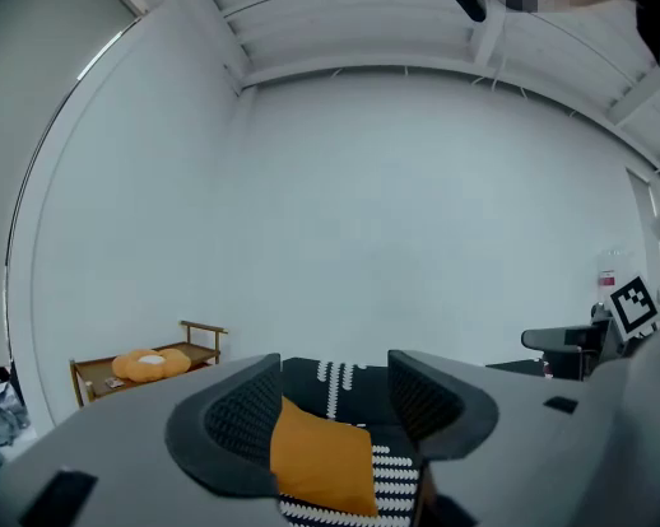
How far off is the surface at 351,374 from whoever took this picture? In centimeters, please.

Looks like 84.3 centimeters.

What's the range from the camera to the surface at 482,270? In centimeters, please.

Around 83.6 centimeters.

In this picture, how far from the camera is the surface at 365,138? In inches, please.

Estimated at 41.5 inches.

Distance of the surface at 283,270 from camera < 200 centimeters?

Yes.

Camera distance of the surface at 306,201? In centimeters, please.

Approximately 106.4 centimeters.

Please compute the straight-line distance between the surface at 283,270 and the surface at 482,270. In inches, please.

Looks like 41.7 inches.

